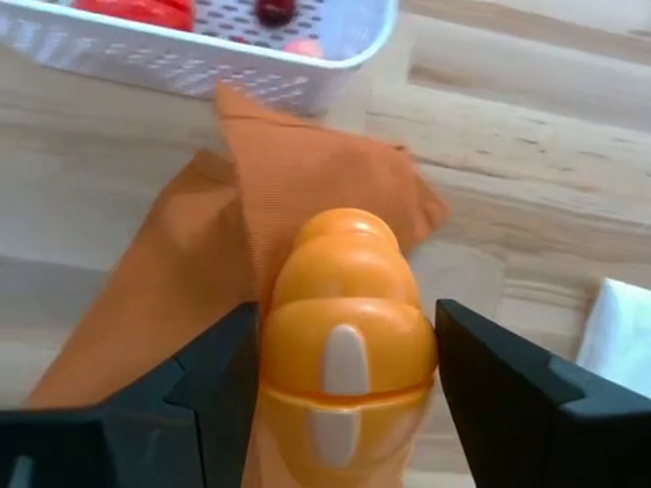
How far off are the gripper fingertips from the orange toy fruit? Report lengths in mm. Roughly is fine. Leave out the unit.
23
